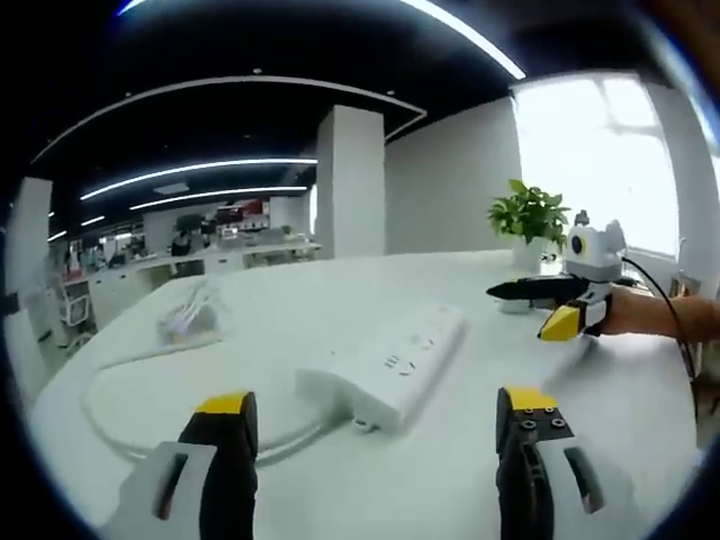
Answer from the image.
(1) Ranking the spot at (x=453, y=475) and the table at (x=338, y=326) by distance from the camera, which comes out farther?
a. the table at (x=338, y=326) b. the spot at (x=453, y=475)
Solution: a
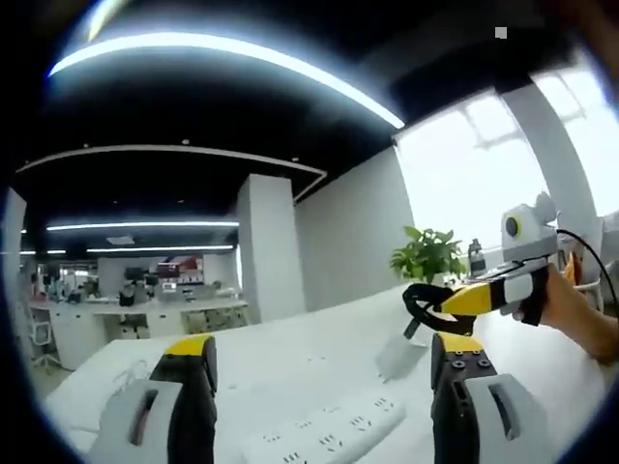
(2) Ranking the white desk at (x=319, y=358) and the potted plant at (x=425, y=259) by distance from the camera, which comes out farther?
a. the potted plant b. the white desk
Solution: a
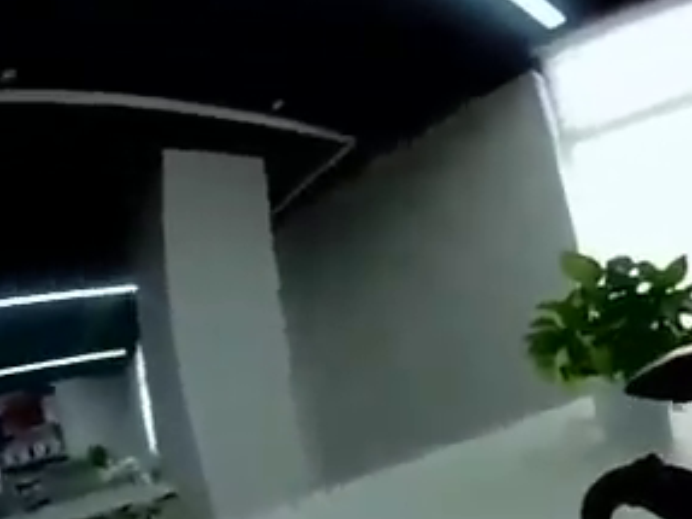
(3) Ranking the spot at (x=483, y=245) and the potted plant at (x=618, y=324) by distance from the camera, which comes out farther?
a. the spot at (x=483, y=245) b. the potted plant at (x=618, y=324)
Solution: a
